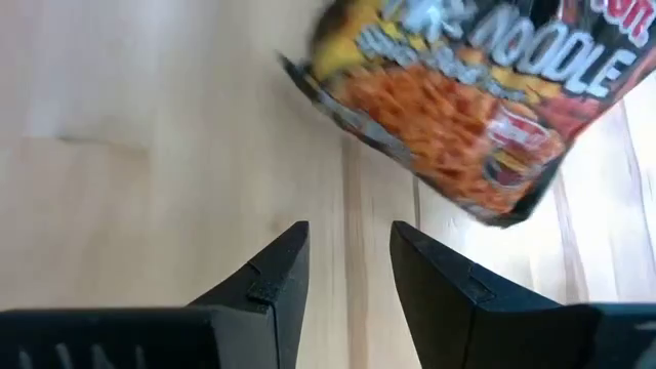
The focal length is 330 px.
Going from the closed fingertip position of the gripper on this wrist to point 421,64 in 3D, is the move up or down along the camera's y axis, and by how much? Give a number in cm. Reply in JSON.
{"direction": "up", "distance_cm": 6.5}

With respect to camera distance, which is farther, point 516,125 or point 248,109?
point 248,109

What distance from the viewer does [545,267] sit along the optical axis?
217 millimetres

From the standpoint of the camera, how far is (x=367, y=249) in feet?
0.55

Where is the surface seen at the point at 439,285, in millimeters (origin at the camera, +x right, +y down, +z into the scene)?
(24, 21, 71)

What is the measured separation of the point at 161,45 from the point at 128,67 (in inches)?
0.67

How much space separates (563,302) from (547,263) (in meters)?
0.03

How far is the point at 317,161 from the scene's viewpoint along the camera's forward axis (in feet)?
0.54

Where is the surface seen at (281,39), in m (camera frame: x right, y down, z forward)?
(-0.022, -0.074, 0.169)

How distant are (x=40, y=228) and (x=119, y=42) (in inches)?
3.15

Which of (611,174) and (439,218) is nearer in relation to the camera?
(439,218)

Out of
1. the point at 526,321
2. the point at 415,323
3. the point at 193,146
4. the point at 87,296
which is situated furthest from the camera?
the point at 193,146

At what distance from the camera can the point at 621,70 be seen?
0.12 m

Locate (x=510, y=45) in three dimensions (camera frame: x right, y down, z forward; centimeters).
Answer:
(6.7, -5.0, 11.9)

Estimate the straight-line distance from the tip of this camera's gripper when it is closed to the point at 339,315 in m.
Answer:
0.07

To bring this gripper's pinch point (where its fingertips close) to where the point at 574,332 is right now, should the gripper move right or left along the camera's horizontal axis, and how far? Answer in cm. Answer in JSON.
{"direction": "right", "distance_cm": 1.8}

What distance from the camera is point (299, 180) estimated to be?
16.1 cm

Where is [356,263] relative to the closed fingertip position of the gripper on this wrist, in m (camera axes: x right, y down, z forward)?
(0.005, 0.020, 0.056)

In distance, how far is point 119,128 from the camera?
0.14 m

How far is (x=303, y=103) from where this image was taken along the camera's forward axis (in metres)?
0.17

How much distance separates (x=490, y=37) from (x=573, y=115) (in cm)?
4.9

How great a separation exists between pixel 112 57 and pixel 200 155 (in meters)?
0.05

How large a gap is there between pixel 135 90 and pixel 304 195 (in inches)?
3.37

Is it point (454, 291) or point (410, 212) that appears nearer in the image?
point (454, 291)

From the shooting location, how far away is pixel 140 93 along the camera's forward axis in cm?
14.0

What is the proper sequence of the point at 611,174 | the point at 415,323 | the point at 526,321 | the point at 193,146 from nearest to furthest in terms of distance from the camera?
the point at 526,321, the point at 415,323, the point at 193,146, the point at 611,174

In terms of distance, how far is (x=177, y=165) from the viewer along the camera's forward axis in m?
0.14
